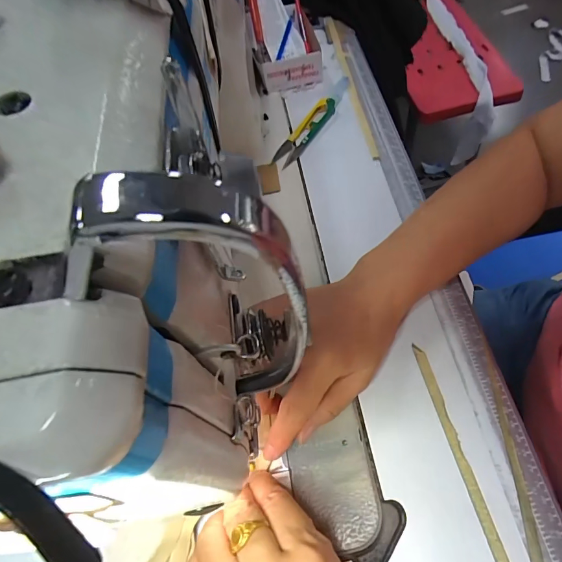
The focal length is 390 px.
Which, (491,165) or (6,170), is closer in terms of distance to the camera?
(6,170)

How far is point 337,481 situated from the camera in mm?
248

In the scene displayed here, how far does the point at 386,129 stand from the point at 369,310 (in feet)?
0.821

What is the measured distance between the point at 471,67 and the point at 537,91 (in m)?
0.818

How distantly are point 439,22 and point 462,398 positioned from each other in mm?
1038

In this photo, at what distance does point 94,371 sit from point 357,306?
0.201 metres

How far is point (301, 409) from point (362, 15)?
0.642 metres

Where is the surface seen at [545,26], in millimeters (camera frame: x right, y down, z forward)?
(1165, -1106, 1640)

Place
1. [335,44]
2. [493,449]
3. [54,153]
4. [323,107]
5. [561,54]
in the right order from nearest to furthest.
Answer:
[54,153], [493,449], [323,107], [335,44], [561,54]

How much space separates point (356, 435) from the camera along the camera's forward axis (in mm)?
260

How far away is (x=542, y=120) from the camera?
29.2 centimetres

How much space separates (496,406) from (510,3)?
228.5 cm

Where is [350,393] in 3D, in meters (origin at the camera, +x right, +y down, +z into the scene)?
(0.049, 0.076, 0.255)

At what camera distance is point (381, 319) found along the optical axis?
0.260 meters

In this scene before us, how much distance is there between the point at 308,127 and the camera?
0.418 m

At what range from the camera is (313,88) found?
1.490 ft

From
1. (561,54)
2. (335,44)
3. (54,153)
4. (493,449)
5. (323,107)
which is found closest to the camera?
(54,153)

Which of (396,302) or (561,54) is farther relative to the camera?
(561,54)

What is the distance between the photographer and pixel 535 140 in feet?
0.955

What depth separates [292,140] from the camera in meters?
0.416

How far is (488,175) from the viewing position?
29.6cm

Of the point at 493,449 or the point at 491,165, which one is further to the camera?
the point at 491,165

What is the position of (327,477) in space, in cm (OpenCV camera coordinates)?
(3.3, 13.1, 25.1)
